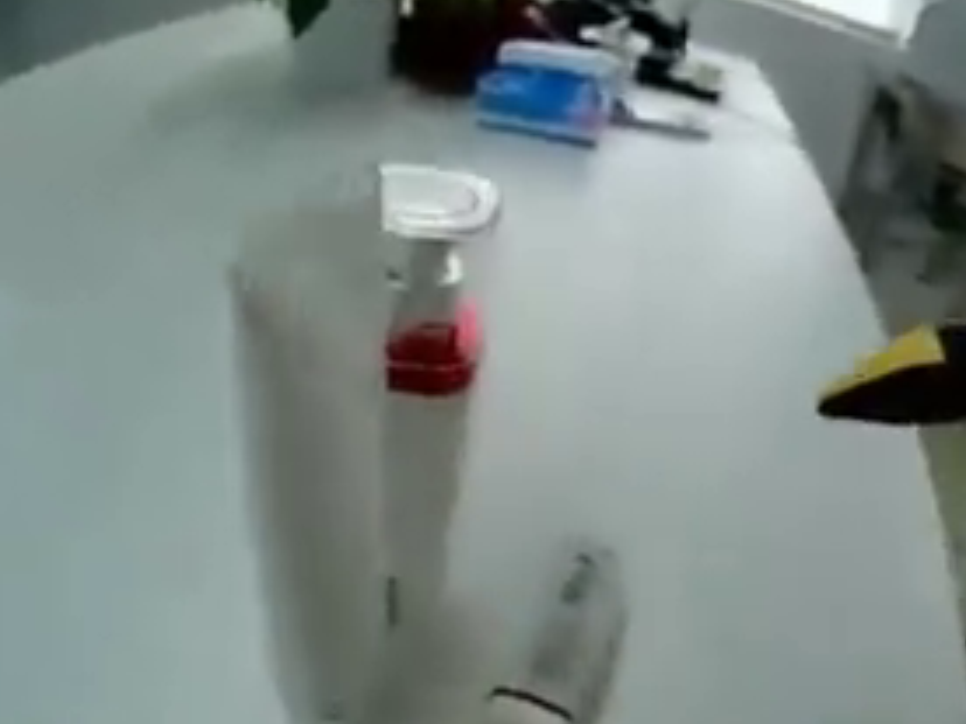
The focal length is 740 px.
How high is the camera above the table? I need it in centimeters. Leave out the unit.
23.7

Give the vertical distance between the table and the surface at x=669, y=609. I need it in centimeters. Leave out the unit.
0.0

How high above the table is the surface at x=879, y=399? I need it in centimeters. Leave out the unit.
12.0

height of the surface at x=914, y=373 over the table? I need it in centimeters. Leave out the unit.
13.3

